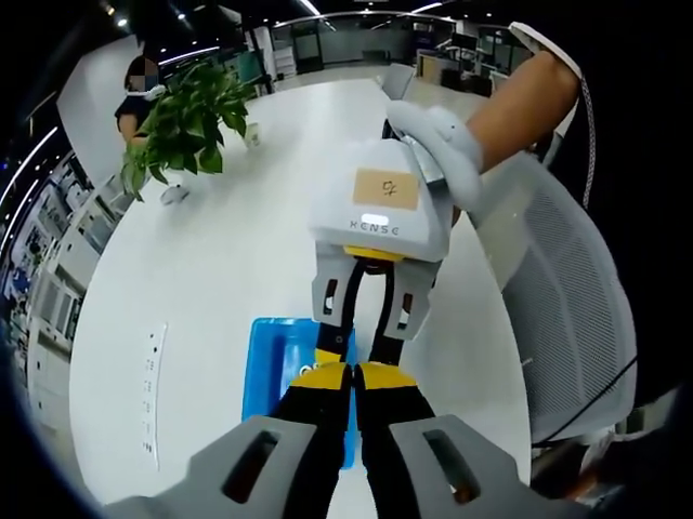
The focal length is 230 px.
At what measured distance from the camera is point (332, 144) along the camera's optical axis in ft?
1.916

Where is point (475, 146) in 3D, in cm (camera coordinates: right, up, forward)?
(5.1, 4.7, 7.6)

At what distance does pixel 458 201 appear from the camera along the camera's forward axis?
0.294 ft

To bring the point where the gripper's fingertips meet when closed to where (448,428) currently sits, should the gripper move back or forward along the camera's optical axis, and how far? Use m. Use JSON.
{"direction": "back", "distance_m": 0.067}

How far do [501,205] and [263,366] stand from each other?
0.448m

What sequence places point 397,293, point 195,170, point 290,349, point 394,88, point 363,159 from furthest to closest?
1. point 394,88
2. point 195,170
3. point 290,349
4. point 397,293
5. point 363,159

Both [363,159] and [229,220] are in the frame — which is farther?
[229,220]

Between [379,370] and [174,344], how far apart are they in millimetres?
374

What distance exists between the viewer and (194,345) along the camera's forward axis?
284mm

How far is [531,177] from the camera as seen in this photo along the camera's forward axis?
0.268 meters

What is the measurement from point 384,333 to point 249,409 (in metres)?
0.174

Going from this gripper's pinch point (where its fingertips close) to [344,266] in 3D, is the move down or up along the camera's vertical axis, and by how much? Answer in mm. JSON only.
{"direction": "up", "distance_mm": 55}

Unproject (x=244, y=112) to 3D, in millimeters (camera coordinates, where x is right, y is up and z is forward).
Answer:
(-272, 376, 444)

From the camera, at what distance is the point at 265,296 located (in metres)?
0.326

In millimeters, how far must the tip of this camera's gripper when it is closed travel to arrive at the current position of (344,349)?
50

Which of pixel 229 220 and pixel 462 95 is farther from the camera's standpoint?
pixel 462 95

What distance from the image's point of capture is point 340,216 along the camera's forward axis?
0.288ft

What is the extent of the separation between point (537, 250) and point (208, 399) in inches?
21.53

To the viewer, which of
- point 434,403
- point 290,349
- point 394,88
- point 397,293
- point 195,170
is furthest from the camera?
point 394,88

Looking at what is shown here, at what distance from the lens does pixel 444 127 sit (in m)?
0.073

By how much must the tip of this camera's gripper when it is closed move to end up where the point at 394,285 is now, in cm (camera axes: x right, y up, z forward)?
(2.6, 4.2, 3.7)

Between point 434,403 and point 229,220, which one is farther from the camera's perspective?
point 229,220

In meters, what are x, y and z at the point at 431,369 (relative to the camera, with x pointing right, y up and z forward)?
(0.098, -0.133, 0.247)

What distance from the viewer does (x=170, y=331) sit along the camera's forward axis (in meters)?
0.298

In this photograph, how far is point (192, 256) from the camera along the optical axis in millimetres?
392

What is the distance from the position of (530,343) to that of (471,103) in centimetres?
428.5
